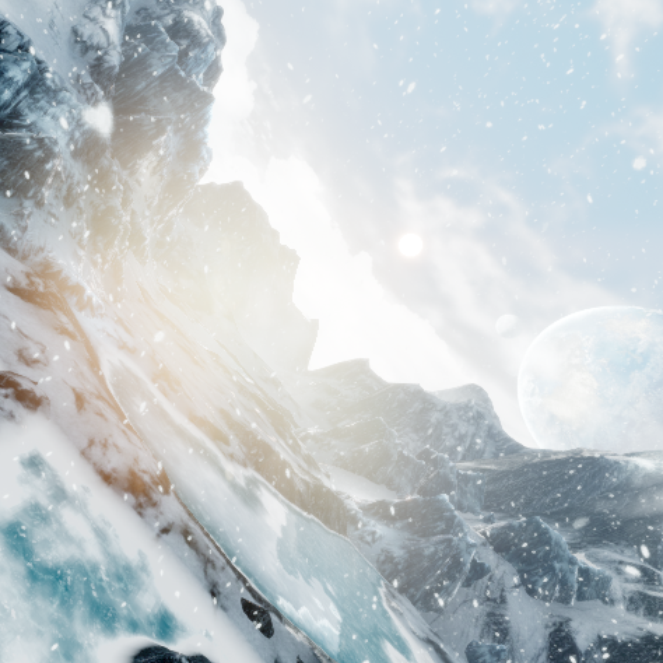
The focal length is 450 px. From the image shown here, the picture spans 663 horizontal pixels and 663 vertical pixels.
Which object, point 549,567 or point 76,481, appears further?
point 549,567

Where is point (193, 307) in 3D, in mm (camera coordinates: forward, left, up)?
(63354, 20359, 3739)

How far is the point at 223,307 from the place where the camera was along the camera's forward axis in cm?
7150

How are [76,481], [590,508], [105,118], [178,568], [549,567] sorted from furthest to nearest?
[590,508] > [549,567] > [105,118] > [178,568] > [76,481]

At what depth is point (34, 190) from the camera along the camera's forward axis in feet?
44.9

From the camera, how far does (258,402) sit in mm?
33017

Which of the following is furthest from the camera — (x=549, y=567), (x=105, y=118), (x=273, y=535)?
(x=549, y=567)

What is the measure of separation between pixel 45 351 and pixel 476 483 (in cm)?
4835

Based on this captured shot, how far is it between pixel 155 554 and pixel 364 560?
21.1 meters

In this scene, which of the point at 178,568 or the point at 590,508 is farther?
the point at 590,508

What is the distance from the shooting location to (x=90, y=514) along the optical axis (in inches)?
285

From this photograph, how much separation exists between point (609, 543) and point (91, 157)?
4961cm

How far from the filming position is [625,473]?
2116 inches

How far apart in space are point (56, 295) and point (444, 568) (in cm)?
2763

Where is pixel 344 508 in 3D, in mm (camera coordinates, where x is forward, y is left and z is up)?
(26362, -539, -9813)

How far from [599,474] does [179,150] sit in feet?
176

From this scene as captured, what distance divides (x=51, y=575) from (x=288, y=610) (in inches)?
303

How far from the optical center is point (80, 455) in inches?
309

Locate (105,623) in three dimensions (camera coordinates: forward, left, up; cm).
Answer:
(602, 304, -384)

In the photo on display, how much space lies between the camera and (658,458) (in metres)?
58.6

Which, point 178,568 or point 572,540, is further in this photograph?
point 572,540

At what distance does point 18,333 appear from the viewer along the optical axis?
8.67 metres

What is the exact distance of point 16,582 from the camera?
523 centimetres
